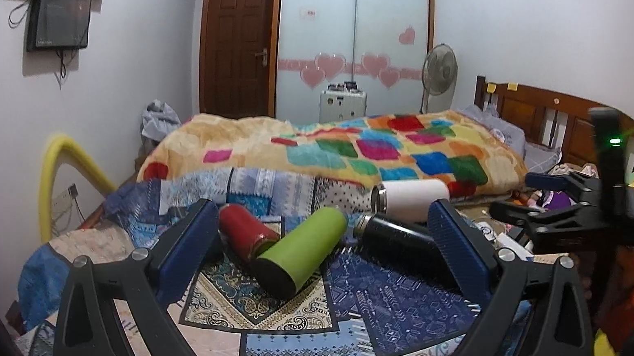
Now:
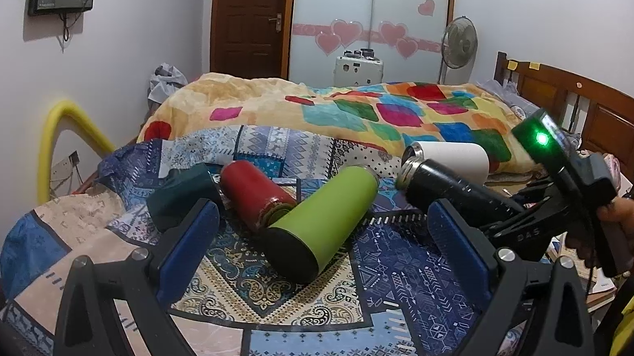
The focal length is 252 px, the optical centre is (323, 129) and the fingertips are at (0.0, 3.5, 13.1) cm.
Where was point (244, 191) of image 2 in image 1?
[237, 230]
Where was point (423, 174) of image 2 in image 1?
[374, 224]
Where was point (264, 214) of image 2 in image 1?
[254, 247]
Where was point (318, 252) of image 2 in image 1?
[295, 277]
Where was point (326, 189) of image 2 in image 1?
[304, 226]
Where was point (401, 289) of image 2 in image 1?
[363, 303]
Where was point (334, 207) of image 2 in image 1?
[308, 241]
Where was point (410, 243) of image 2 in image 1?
[374, 267]
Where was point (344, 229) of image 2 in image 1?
[317, 258]
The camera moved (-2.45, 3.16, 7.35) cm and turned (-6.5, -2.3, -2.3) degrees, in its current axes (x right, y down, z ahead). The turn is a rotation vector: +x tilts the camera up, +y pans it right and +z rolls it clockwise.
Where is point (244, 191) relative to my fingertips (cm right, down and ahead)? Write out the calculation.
In image 1: (237, 230)
Lens distortion: too large to triangulate
Depth ≈ 27.3 cm
Right of the camera ≈ -9.1 cm
Down from the camera ≈ 7.2 cm
Offset = (right, down, depth) - fingertips = (-9.1, 7.2, 27.3) - (0.0, 3.5, 13.1) = (-9.1, 3.7, 14.2) cm
Would the fingertips close on that exact spot? no
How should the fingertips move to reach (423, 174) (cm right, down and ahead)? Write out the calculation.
In image 1: (374, 224)
Lens distortion: too large to triangulate
Depth ≈ 27.8 cm
Right of the camera ≈ 11.8 cm
Down from the camera ≈ 5.3 cm
Offset = (right, down, depth) - fingertips = (11.8, 5.3, 27.8) - (0.0, 3.5, 13.1) = (11.8, 1.8, 14.7) cm
Would the fingertips close on that exact spot? no
